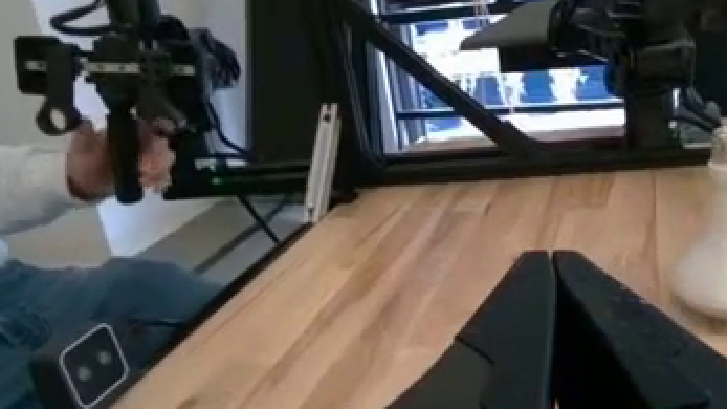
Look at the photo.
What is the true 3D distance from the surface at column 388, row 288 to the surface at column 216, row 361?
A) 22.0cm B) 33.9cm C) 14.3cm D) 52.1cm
C)
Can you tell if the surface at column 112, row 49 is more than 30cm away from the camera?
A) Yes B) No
A)
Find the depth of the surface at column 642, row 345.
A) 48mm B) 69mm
B)
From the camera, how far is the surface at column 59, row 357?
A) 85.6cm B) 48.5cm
B)
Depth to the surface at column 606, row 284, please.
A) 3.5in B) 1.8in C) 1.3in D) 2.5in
A)
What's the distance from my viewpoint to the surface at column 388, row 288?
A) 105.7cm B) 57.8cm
B)
